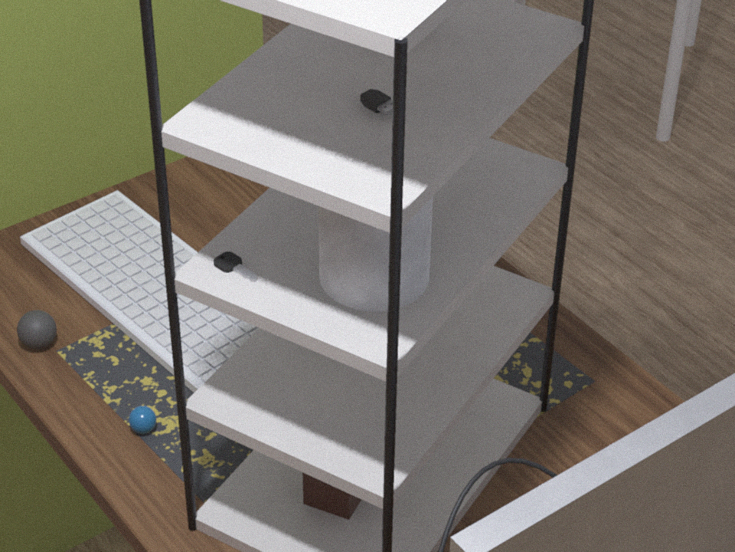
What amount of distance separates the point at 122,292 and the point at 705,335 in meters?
1.34

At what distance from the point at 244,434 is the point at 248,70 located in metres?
0.30

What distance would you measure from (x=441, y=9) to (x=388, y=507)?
0.42 meters

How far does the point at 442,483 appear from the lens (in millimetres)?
1444

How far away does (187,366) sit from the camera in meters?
1.56

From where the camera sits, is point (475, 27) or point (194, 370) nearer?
point (475, 27)

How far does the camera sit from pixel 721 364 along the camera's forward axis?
8.642 feet

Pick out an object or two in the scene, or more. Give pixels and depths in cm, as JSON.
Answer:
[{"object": "ball", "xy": [142, 419], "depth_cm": 149.1}]

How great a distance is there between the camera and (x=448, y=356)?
4.496ft

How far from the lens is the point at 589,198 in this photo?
299.0 cm

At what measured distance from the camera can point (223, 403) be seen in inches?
52.04

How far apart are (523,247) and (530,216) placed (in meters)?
1.57

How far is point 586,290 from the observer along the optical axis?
277.8 cm

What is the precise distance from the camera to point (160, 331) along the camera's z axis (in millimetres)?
1596

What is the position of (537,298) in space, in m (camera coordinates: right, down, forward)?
(0.156, 0.021, 1.432)

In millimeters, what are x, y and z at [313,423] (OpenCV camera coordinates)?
(-45, 123, 1305)

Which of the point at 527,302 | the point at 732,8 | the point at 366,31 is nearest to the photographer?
the point at 366,31

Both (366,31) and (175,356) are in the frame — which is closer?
(366,31)
